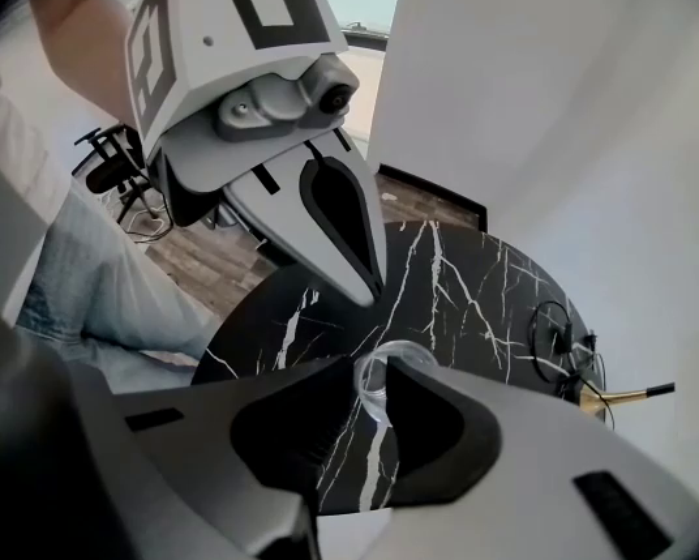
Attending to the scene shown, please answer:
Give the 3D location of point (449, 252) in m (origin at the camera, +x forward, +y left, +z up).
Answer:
(0.305, -0.168, 0.045)

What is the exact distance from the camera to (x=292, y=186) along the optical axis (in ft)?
0.324

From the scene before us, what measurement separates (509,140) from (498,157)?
136 millimetres

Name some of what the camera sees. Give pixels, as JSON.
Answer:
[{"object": "clear cup", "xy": [403, 357]}]

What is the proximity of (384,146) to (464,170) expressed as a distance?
62.2 centimetres

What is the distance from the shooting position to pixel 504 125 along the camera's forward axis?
0.790m

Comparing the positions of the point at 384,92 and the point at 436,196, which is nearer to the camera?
the point at 384,92

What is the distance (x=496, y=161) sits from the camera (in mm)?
985

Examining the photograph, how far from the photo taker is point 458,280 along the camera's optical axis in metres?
0.286

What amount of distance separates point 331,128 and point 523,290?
0.401m

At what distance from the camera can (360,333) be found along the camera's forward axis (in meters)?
0.251

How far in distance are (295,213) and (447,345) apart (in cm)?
25.2

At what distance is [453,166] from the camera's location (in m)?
1.162

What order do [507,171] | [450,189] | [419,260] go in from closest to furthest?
[419,260] → [507,171] → [450,189]

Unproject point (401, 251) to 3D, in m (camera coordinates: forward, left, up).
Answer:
(0.300, -0.081, 0.045)

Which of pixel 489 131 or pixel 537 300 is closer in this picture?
pixel 537 300

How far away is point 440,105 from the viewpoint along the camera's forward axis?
881 millimetres

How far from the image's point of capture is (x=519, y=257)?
12.55 inches
